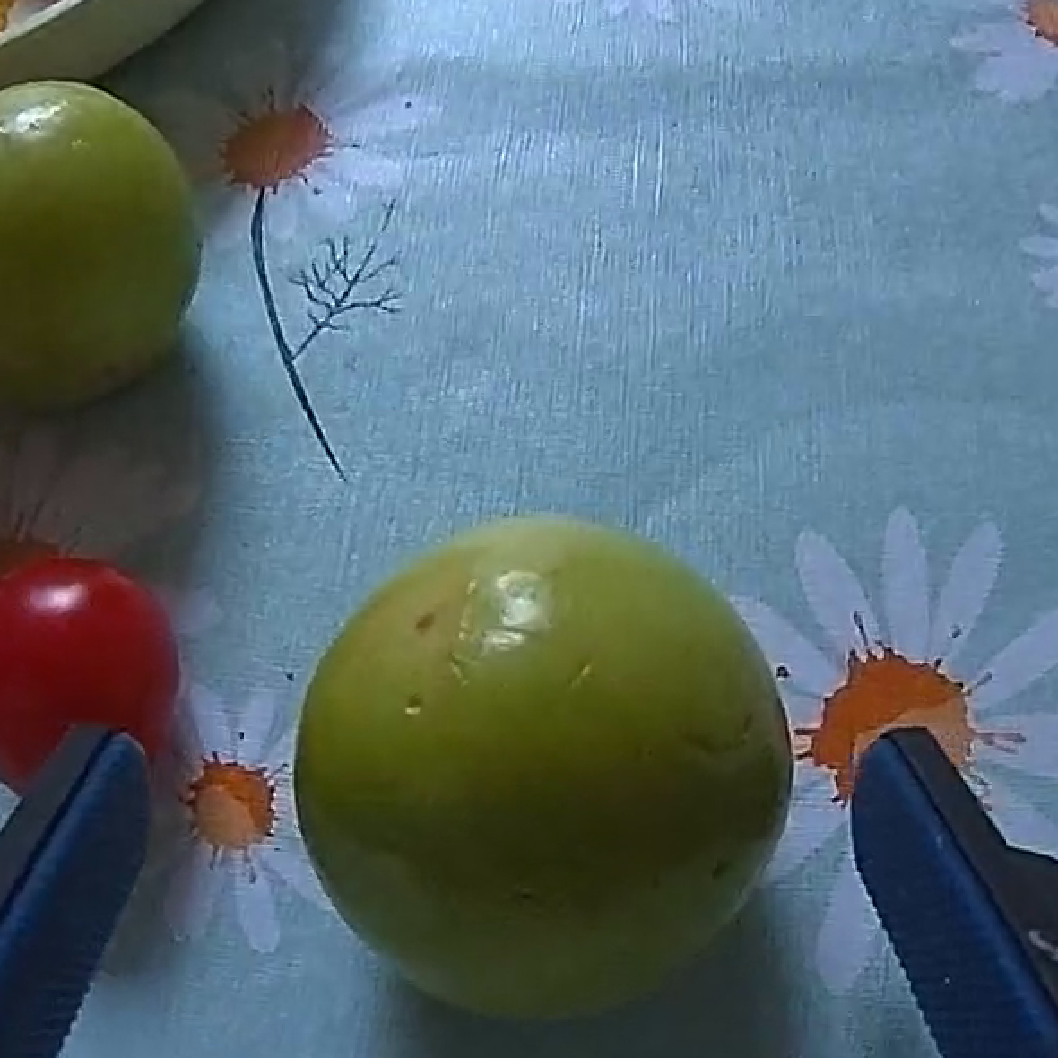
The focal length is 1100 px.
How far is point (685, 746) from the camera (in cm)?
9.6
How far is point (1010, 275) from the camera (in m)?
0.176
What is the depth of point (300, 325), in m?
0.184
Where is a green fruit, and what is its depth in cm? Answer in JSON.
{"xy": [544, 734], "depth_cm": 9.3}
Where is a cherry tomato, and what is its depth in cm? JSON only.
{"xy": [65, 644], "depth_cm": 13.0}
